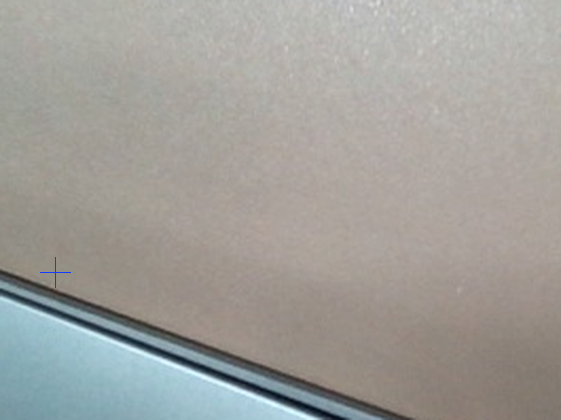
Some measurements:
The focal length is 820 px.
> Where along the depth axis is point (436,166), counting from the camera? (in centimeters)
Approximately 16.8 cm.
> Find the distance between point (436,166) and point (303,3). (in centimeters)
Approximately 4.3 cm.
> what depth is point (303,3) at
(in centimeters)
Approximately 17.5 cm.
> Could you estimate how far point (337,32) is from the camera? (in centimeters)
Approximately 17.3 cm.
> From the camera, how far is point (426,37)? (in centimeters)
Approximately 16.7 cm.
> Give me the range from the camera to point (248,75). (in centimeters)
Approximately 18.0 cm.
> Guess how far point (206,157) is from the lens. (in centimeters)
Approximately 18.4 cm.
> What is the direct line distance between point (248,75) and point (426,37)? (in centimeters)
Approximately 3.8 cm.
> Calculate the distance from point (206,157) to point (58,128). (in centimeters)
Approximately 3.7 cm.
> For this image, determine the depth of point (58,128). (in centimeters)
Approximately 19.6 cm.
